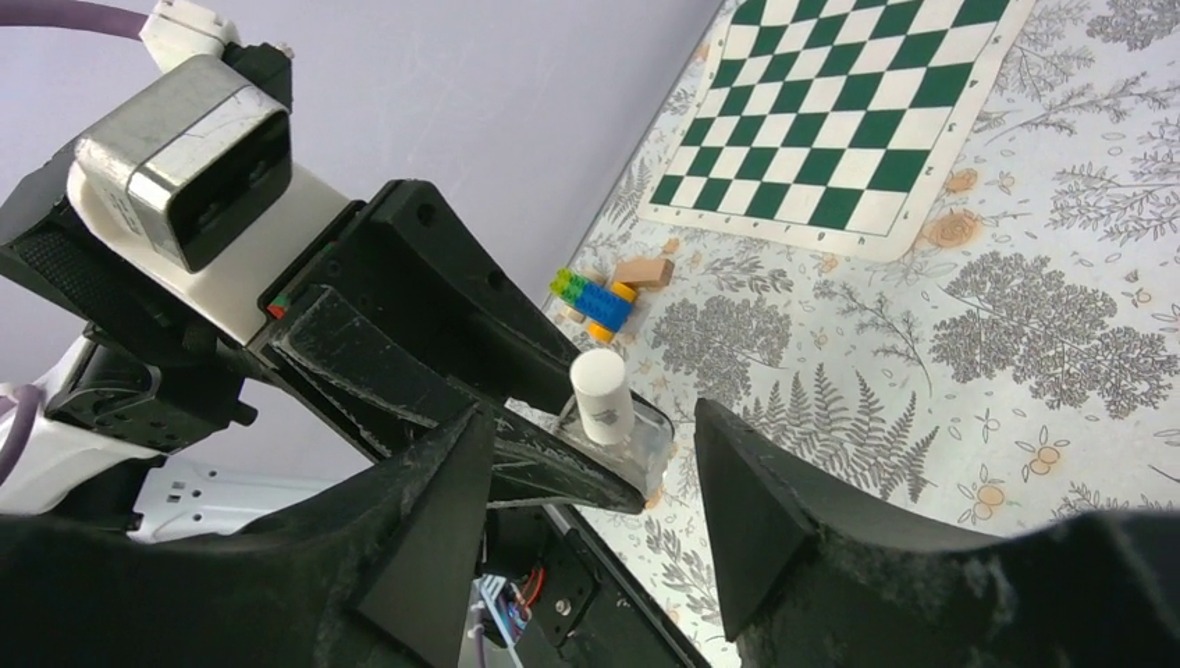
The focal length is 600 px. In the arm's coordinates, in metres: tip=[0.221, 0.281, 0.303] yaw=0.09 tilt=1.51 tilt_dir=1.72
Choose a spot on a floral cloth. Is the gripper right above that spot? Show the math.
Floral cloth: at (960, 372)
Where the gripper would land: (993, 593)
Gap right in the image ≈ 0.025 m (measured parallel to the ground, though from here the point appears left of the landing spot)
Gap up in the image ≈ 0.126 m
Image right, in the arm's axes = (cos(yaw), sin(yaw)) = (cos(0.09), sin(0.09)) = (0.996, 0.090)
Image up, in the arm's axes = (-sin(yaw), cos(yaw)) = (-0.090, 0.996)
Move = gap right × image right + gap up × image up = 0.025 × (0.996, 0.090) + 0.126 × (-0.090, 0.996) = (0.014, 0.128) m
Target = tip + move = (0.221, 0.281) + (0.014, 0.128) = (0.235, 0.409) m
Length of the move = √(0.014² + 0.128²) = 0.129 m
Lined up (within 0.02 m)? 0.129 ≥ 0.02, so no
